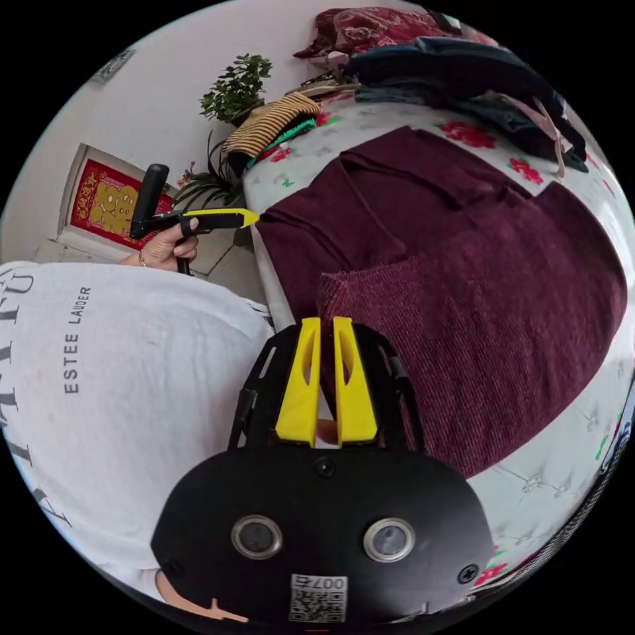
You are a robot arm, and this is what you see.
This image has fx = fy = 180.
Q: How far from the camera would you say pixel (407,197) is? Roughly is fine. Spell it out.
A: nine inches
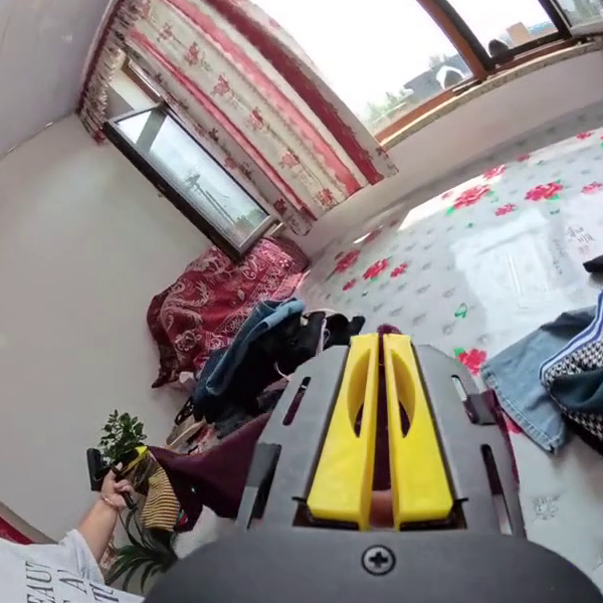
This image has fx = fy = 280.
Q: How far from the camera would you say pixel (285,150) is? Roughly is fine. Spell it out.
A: seventy-four inches
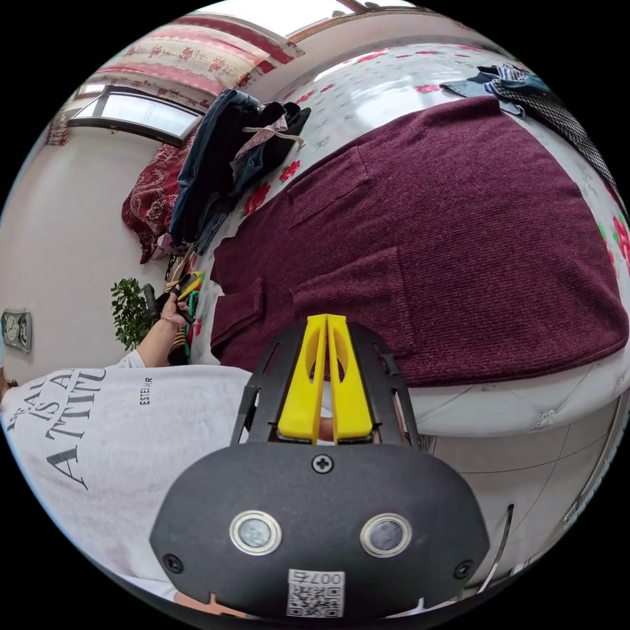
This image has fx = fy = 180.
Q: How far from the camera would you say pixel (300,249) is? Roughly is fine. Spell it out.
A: thirteen inches
